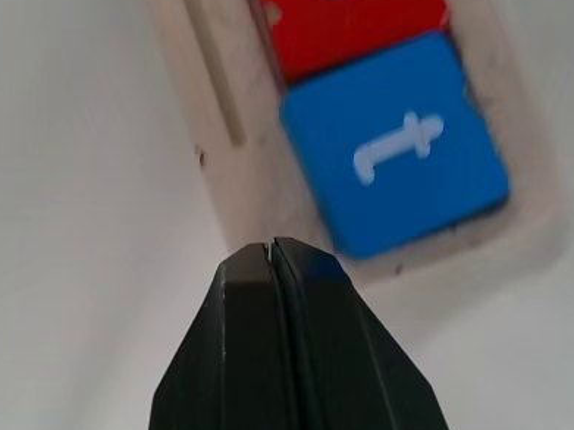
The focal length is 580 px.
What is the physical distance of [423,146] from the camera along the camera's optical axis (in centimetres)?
10.5

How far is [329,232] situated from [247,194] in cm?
1.7

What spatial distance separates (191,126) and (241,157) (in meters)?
0.012

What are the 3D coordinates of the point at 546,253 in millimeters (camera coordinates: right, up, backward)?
(50, -7, -115)

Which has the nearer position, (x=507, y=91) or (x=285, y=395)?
(x=285, y=395)

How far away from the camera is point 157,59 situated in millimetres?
115

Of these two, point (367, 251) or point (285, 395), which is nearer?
point (285, 395)

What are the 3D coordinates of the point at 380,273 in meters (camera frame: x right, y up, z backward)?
(0.018, -0.011, -0.115)

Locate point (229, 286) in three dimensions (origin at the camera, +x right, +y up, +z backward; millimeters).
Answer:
(-8, -10, -77)

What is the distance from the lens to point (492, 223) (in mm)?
115

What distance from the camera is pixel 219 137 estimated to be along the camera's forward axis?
111mm

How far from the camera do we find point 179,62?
112mm

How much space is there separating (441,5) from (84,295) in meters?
0.089

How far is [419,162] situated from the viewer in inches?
4.13

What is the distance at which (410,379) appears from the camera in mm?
68

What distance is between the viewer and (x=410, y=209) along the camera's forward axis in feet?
0.344

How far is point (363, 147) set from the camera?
105 mm

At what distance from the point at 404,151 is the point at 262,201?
28 mm

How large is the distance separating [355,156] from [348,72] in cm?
1.5

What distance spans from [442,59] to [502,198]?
0.028m

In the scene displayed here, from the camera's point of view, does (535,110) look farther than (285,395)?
Yes
